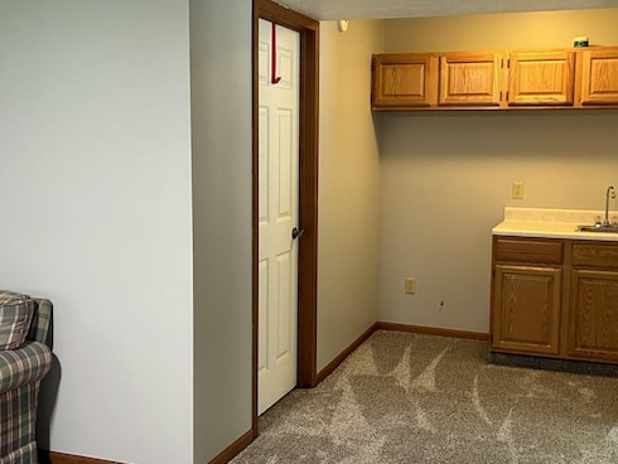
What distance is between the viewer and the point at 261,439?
11.6 feet

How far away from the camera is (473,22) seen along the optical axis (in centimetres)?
512

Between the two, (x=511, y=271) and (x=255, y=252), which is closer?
(x=255, y=252)

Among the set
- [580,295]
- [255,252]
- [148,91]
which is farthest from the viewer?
[580,295]

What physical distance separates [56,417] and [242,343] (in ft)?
2.75

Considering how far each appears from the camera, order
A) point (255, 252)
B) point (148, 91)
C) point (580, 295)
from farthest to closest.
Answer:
point (580, 295) → point (255, 252) → point (148, 91)

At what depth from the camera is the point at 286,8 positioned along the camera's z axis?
12.0 feet

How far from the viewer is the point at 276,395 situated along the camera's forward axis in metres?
4.02

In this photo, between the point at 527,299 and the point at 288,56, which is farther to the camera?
the point at 527,299

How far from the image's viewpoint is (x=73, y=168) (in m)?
3.06

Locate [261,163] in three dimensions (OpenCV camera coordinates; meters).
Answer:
(-0.23, -0.33, 3.70)

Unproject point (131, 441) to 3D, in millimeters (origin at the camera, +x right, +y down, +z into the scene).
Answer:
(-721, 855, 3108)

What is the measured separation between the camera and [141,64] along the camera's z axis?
2.92m

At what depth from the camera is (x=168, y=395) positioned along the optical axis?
3037mm

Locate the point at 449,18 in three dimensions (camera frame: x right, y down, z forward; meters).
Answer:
(0.96, -1.46, 5.18)

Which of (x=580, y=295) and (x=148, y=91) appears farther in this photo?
(x=580, y=295)

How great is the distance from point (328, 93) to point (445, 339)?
6.74 feet

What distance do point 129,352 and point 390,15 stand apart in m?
1.99

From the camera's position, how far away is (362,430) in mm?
3645

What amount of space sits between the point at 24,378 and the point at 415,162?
3296mm

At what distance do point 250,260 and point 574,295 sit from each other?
2187 mm

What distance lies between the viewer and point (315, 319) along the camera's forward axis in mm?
4262

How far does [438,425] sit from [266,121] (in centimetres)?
171
